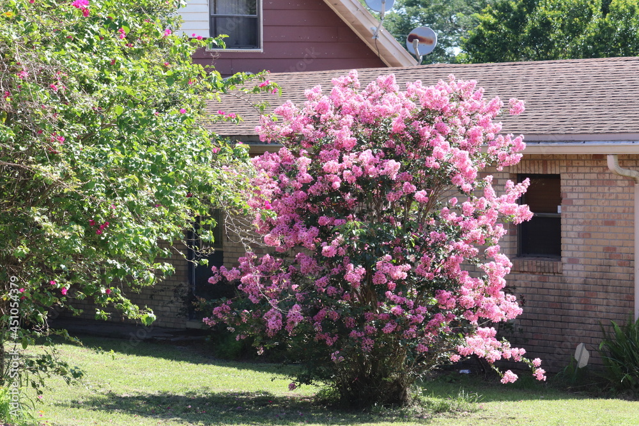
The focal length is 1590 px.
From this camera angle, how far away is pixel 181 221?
13.6 m

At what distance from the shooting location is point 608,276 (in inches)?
798

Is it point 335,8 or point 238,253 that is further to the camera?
point 335,8

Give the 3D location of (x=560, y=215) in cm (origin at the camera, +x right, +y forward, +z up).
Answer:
(324, 2144, -3)

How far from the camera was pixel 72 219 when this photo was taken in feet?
39.0

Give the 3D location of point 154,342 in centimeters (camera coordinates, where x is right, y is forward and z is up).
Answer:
(-271, 2606, -213)

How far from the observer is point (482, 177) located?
22.3 meters

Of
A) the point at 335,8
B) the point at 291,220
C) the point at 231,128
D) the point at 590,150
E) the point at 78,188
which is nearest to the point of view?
the point at 78,188

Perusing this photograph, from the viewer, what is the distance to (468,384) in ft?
66.7

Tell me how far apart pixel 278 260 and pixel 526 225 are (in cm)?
618

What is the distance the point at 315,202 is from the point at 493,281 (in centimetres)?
194

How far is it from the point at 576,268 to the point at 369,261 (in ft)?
20.8

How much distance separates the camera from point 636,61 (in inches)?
970

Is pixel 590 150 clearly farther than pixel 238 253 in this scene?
No

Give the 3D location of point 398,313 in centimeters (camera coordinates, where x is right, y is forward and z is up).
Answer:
(75, 1505, -95)

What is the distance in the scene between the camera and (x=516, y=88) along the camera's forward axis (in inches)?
948

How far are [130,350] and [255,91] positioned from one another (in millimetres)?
9382

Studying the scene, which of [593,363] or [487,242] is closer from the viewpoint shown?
[487,242]

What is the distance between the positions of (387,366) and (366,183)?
2.09 m

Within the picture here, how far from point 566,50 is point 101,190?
48.2 metres

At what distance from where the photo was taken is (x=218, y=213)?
87.7 ft

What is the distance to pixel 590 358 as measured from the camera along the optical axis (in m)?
20.2

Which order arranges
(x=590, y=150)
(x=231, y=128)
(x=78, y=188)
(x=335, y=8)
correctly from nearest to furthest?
(x=78, y=188), (x=590, y=150), (x=231, y=128), (x=335, y=8)
